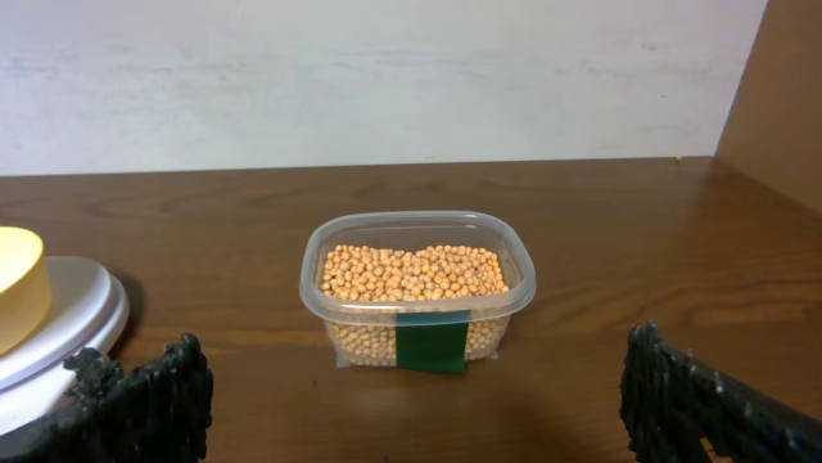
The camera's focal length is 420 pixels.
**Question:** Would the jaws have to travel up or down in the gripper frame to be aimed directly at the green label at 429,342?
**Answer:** down

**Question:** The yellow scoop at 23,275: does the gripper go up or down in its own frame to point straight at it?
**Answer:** down

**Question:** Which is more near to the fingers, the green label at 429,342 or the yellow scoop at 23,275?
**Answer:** green label

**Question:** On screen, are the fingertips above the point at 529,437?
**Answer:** yes

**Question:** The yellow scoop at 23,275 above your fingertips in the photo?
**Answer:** yes

